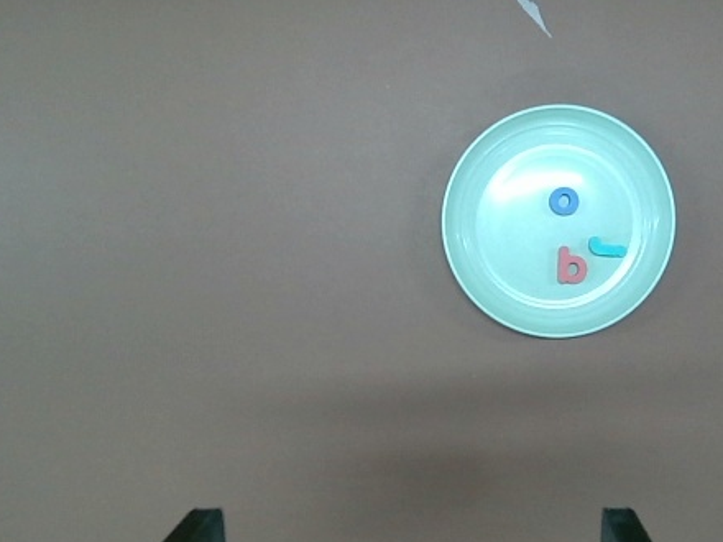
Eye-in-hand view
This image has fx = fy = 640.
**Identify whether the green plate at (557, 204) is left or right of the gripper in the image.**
That's right.

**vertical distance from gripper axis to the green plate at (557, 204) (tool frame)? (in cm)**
I'd say 9.5 cm up.

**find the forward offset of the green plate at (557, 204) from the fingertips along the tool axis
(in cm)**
Still 40.1 cm.

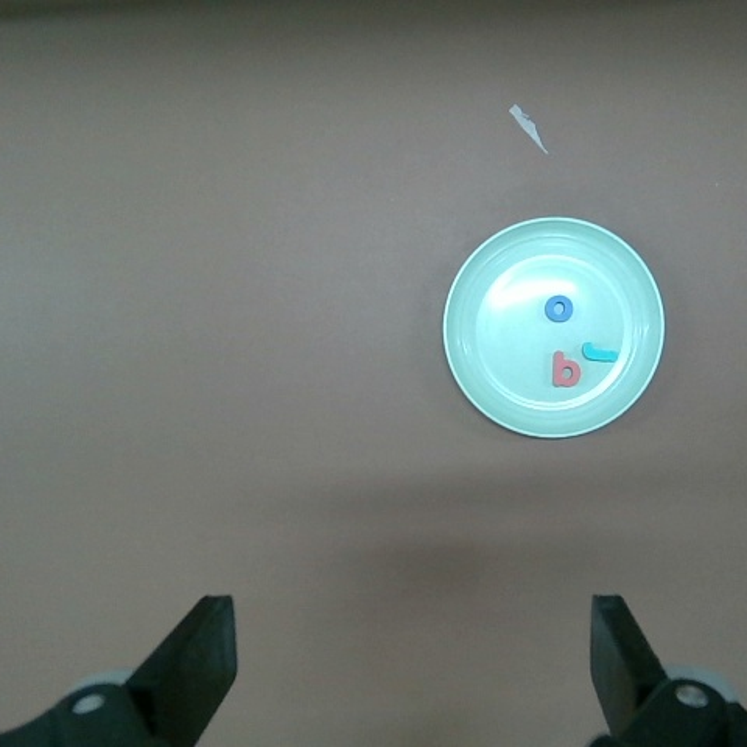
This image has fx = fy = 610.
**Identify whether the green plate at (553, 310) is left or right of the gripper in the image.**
That's right.

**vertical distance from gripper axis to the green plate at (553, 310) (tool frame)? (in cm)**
I'd say 9.2 cm up.

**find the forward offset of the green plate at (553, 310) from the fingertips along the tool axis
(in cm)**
Still 40.0 cm.

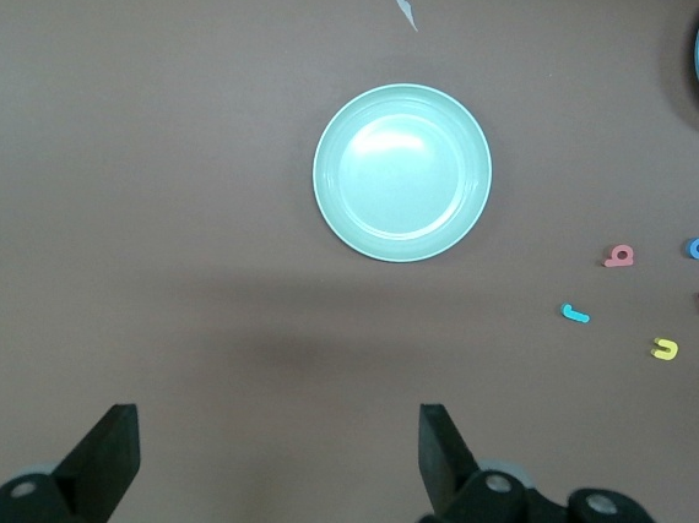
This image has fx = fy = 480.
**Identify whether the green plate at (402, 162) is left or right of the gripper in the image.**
That's right.

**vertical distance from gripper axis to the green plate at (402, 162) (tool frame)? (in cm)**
I'd say 11.1 cm up.

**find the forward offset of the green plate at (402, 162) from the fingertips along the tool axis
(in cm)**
Still 39.0 cm.

